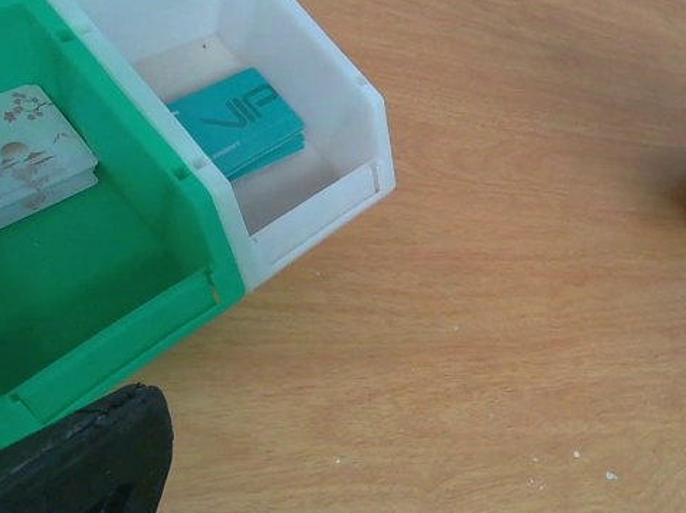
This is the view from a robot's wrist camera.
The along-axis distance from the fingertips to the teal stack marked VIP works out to 28 cm.
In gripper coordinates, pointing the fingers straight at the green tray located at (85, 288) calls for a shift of 18 cm left and 9 cm down.
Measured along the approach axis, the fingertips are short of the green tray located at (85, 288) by 17 cm.
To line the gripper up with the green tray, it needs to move 18 cm left.
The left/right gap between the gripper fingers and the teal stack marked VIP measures 12 cm left.
